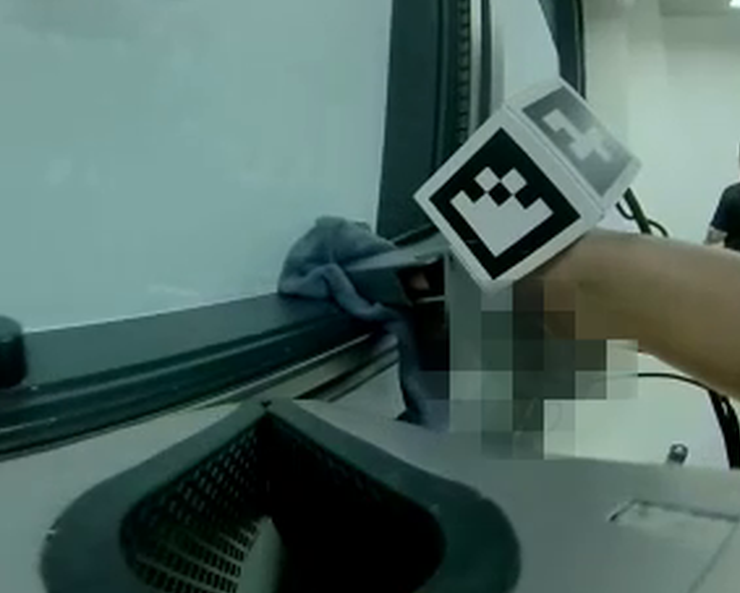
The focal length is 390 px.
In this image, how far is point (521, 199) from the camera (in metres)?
0.17

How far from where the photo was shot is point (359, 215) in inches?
14.52

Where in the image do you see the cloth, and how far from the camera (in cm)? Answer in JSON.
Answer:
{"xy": [322, 267], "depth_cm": 29.6}

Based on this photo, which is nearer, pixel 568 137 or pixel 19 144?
pixel 19 144

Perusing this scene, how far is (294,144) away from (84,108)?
15.8 cm

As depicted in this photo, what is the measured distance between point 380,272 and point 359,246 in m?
0.04

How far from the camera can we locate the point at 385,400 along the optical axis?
326 millimetres

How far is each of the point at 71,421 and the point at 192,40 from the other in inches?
8.06

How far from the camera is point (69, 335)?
15.9 centimetres

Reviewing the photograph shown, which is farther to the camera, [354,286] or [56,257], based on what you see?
[354,286]

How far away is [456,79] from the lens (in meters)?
0.33

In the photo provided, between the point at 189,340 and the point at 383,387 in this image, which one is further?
the point at 383,387

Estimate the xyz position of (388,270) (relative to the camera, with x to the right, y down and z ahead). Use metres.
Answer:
(0.012, -0.016, 0.261)

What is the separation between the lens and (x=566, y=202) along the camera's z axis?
0.16 m

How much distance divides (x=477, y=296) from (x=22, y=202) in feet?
0.75

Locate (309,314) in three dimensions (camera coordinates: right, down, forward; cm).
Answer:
(-3.8, 1.3, 26.0)

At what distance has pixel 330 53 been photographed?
27.8 cm

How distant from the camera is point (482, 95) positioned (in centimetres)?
34.4
